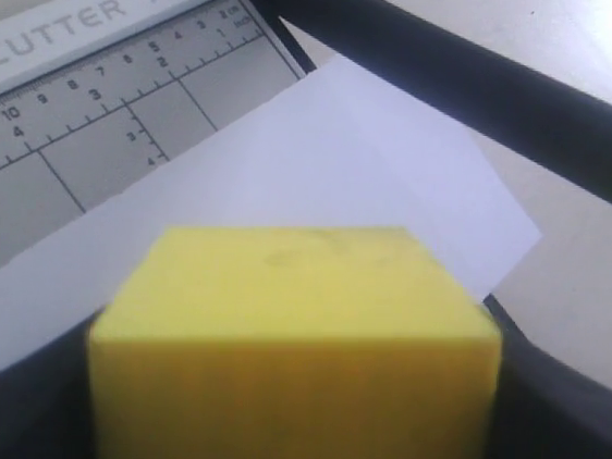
Prompt: Distance of the cutter blade at (480, 95) from camera < 35 cm? Write 1 for yes and 0 for no.
Response: 1

Prompt: How far away from the viewer does the paper at (317, 159) sit, in cm? Tell me briefly.
Response: Close to 19.2 cm.

Prompt: Verify: the spot at pixel (545, 13) has smaller depth from the camera than the spot at pixel (236, 382). Write 1 for yes and 0 for no.
Response: 0

Prompt: Say the depth of the spot at pixel (115, 30). Answer in cm. Tell me briefly.
Response: Roughly 16.9 cm from the viewpoint.

Prompt: Please compute the straight-line distance between the spot at pixel (485, 394) and the paper at (317, 159). Answer in cm. Tell me briefly.
Response: About 12.1 cm.

